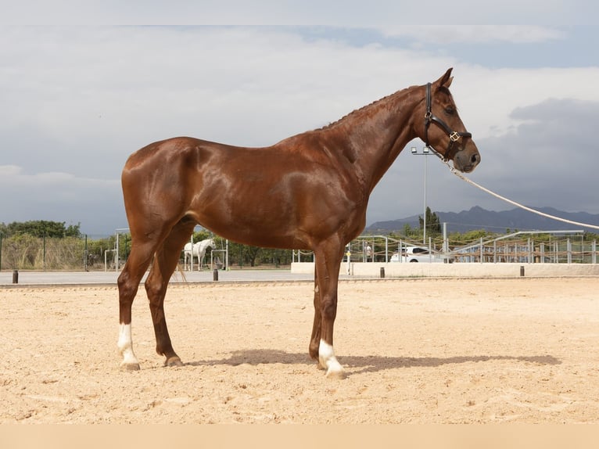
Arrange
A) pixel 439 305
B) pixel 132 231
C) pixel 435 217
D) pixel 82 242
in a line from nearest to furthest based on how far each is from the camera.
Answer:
pixel 132 231
pixel 439 305
pixel 82 242
pixel 435 217

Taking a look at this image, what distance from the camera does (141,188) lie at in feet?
22.1

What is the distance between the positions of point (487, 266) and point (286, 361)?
23347 millimetres

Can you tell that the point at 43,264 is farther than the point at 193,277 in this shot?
Yes

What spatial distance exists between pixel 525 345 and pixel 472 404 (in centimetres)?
403

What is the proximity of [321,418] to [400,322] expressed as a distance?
23.5 ft

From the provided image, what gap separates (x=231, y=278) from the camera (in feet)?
83.7

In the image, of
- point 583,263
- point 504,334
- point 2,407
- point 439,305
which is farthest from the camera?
point 583,263

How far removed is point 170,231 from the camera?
7.01m

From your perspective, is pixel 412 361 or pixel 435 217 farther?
pixel 435 217

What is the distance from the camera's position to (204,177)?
6719 millimetres

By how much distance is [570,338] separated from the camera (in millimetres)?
9531

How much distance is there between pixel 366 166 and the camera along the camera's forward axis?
697 cm

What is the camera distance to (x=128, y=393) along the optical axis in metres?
5.53

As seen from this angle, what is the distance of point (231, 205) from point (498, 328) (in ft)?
20.4

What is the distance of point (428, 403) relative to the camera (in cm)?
521

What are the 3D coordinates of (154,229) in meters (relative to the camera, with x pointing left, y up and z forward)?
(1.54, -0.05, 6.69)

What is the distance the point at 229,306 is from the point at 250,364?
723cm

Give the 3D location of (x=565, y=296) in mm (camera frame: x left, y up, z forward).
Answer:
(-7592, -2040, 17984)

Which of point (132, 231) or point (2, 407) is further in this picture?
point (132, 231)

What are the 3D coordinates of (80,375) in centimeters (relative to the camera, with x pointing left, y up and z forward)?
(223, -154, 644)

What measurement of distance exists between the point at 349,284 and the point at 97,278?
35.7 ft

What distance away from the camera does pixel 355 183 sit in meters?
6.81
